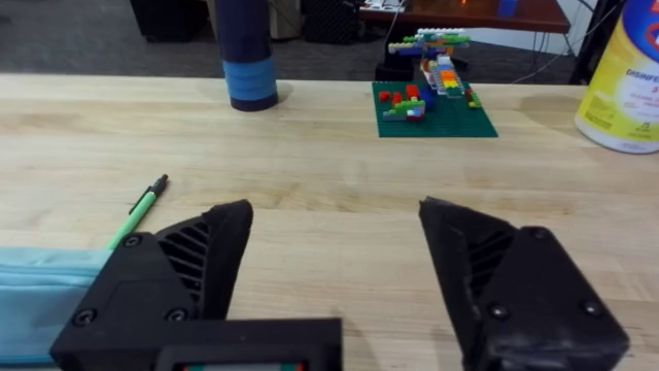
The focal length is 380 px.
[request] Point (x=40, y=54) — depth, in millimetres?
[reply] 3064
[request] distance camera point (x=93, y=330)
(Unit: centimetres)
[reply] 10.2
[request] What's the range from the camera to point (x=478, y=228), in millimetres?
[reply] 149
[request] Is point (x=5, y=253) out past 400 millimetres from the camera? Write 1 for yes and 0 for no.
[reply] 0
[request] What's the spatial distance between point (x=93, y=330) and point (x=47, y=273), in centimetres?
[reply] 18.6
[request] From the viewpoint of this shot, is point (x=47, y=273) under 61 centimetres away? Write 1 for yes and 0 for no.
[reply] 1
